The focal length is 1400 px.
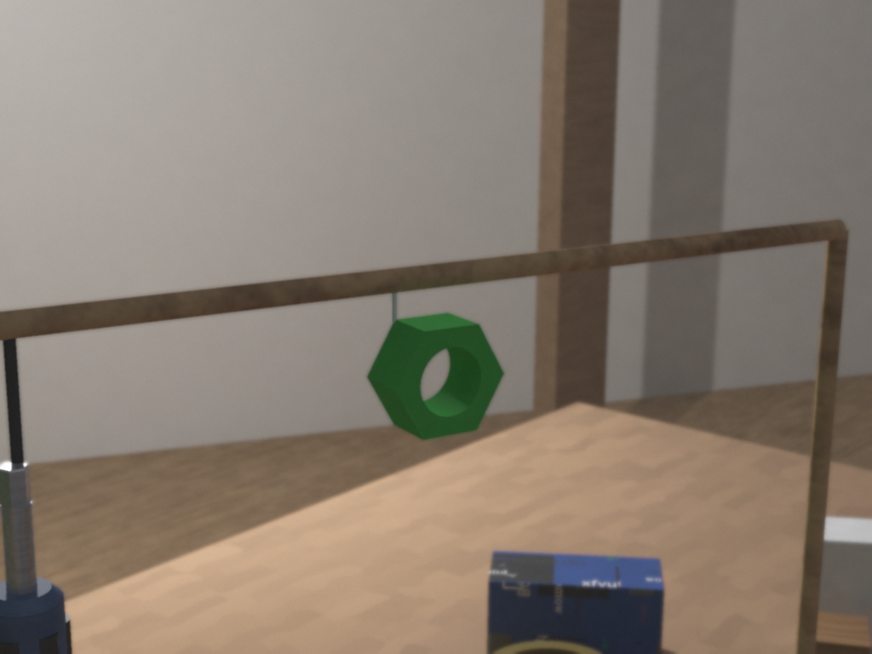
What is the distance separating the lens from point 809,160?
3961mm

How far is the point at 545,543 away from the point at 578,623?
0.859 ft

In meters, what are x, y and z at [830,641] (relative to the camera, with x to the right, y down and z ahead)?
(0.283, 0.226, 1.003)

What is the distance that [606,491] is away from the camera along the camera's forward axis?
4.712 feet

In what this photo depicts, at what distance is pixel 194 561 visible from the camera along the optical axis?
1255 millimetres

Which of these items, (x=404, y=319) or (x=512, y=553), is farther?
(x=512, y=553)

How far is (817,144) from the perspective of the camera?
395.8 cm

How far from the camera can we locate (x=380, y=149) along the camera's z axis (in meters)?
3.50

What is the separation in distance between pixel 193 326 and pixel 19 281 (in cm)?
42.8

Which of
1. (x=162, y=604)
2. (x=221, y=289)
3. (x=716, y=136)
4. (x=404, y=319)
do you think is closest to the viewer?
(x=221, y=289)

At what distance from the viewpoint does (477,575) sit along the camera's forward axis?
1232 millimetres

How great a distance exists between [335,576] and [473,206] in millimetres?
2463

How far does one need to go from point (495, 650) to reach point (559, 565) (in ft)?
0.26

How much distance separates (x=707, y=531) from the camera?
1334 mm

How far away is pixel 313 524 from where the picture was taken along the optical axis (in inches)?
52.91

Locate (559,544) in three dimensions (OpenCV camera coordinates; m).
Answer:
(0.115, 0.202, 1.300)

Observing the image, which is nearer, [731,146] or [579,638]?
[579,638]
